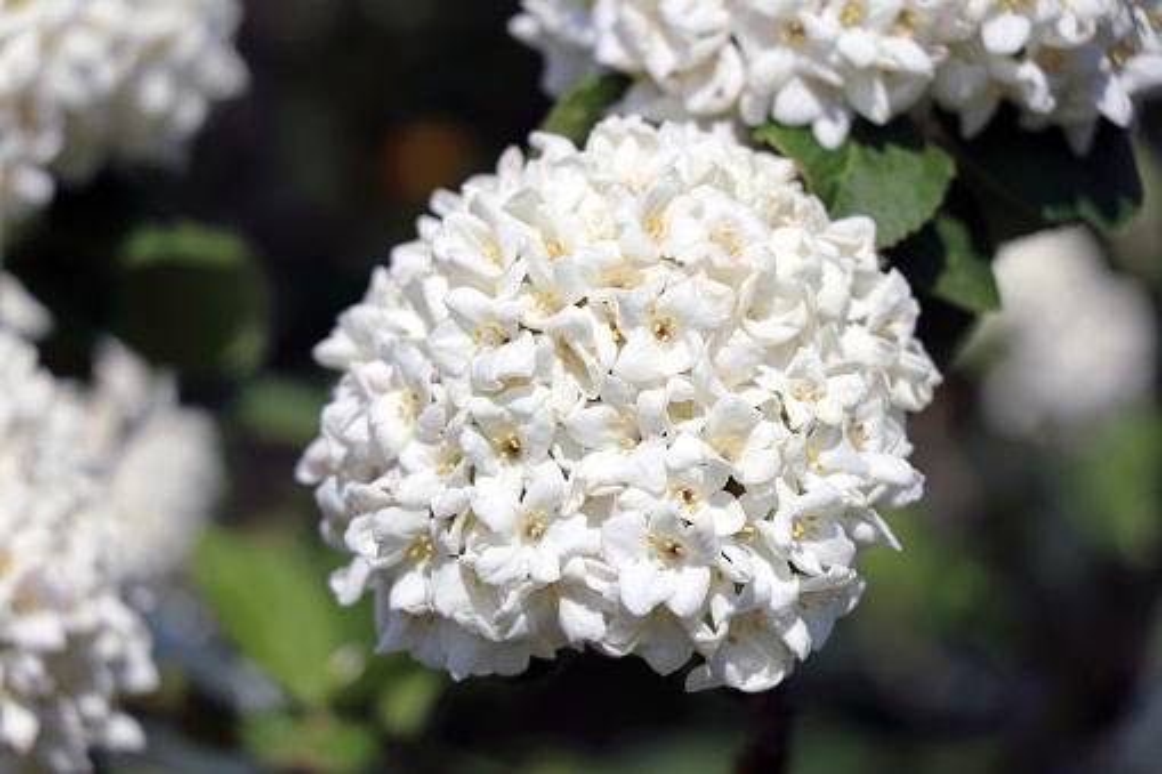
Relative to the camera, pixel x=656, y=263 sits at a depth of 25.8cm.
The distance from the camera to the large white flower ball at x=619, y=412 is 25.2cm.
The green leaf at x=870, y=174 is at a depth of 28.1cm.
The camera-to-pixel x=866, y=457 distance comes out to 25.9cm.
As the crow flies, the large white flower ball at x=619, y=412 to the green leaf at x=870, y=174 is 5.7cm.
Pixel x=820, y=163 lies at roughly 27.9cm from the camera.
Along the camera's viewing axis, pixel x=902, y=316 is 27.0cm out.
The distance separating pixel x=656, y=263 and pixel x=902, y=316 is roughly 3.6cm.
